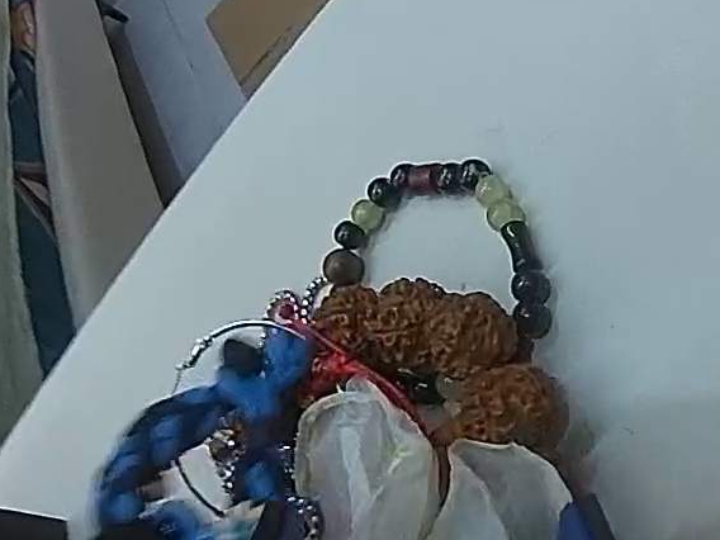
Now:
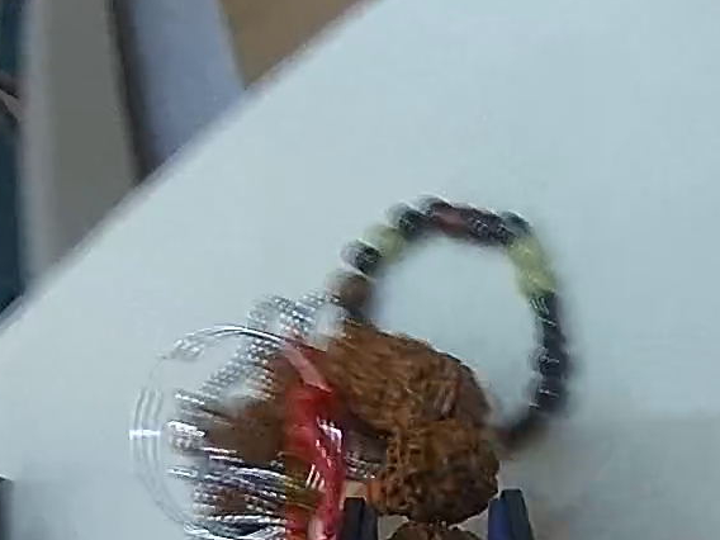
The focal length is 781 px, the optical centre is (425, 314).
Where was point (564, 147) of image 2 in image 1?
[513, 88]
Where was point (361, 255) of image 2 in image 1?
[347, 232]
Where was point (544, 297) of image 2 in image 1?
[512, 227]
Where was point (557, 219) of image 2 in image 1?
[516, 154]
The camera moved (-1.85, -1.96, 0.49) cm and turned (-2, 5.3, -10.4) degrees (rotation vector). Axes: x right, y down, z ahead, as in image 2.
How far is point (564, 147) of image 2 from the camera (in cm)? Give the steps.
In image 1: (513, 88)
Lens distortion: too large to triangulate
Depth by eye ~ 18.5 cm
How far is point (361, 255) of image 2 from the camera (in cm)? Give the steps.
In image 1: (347, 232)
Lens distortion: small
Without the rotation = (347, 232) rotated by (2, -5.3, 10.4) degrees = (292, 184)
Disparity in y = 184 - 255 = -71 px
Pixels from centre = 184 - 314 = -130 px
Depth = (focal length * move down - pixels from centre * move ahead) / disparity = (781 * (-1.96) - (-130) * 0.49) / (-71) = (-1530.76 - (-63.7)) / (-71) = -1467.06 / (-71) = 20.7 cm
